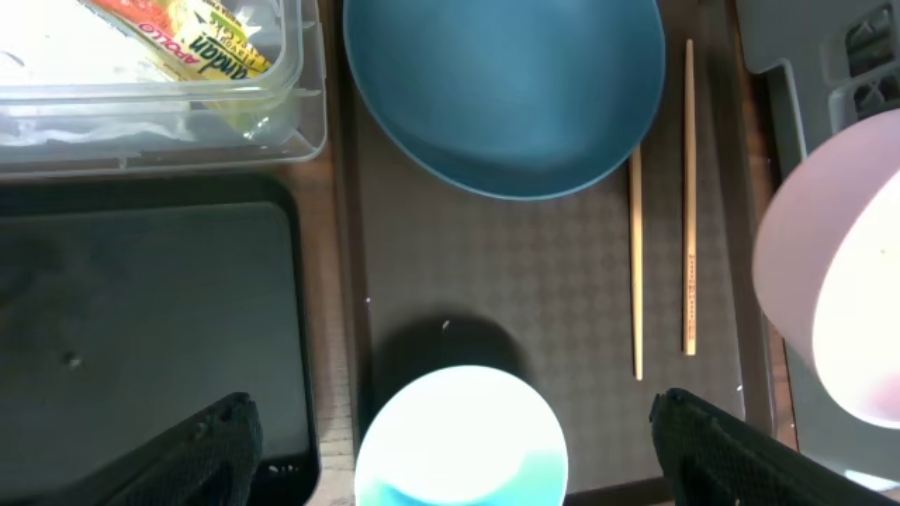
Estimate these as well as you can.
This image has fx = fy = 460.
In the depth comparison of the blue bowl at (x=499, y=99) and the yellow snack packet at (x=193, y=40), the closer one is the yellow snack packet.
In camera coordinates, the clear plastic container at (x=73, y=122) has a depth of 231 millimetres.
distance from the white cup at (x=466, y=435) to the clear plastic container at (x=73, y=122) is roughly 280 millimetres
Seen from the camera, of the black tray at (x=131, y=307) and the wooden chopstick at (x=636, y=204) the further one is the wooden chopstick.
